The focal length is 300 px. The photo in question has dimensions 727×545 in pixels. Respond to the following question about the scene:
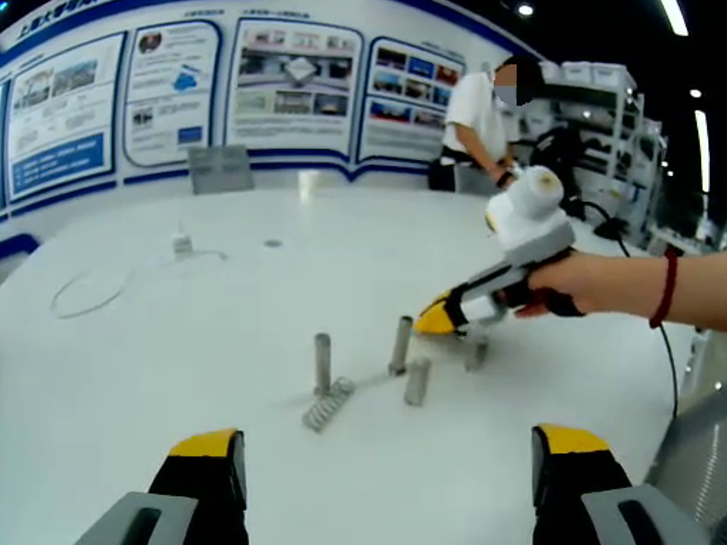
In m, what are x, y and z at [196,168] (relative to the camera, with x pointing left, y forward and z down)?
(1.008, 1.554, -0.636)

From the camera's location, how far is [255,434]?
191 millimetres

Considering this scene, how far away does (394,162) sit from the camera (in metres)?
2.468

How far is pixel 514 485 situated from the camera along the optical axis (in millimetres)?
156

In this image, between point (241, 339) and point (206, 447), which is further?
point (241, 339)

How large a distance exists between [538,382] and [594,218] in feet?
7.446

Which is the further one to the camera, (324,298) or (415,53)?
(415,53)

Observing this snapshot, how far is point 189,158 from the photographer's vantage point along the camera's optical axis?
1.506 metres

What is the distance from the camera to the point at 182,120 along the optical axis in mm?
1626

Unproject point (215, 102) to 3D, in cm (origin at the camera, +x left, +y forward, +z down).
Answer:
(103.1, 167.0, -117.8)

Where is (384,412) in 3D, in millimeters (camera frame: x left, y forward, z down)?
(-16, 224, 112)

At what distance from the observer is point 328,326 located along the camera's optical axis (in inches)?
12.91

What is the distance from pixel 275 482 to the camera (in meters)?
0.157

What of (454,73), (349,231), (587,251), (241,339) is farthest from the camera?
(454,73)

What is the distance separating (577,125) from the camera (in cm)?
271.6

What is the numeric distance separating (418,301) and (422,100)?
8.073 ft

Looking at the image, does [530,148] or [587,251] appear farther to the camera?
[530,148]

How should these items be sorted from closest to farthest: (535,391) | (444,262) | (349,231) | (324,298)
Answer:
(535,391), (324,298), (444,262), (349,231)

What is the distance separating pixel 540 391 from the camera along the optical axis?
9.72 inches

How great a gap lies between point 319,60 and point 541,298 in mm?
2280

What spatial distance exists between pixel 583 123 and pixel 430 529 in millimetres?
4110

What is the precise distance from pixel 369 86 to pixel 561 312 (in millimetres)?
2365

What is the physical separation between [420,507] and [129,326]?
1.149 feet
